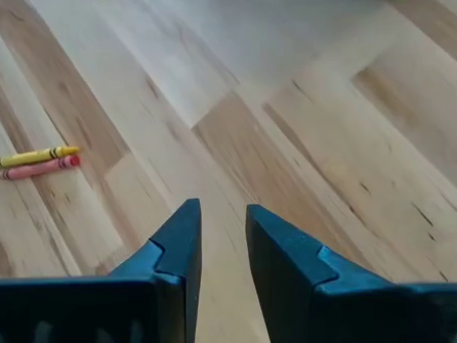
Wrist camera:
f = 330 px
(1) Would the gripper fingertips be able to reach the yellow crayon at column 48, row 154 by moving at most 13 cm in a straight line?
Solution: No
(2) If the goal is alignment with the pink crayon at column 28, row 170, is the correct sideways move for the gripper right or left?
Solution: Left
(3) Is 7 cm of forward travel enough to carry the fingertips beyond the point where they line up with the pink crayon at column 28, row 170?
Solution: No
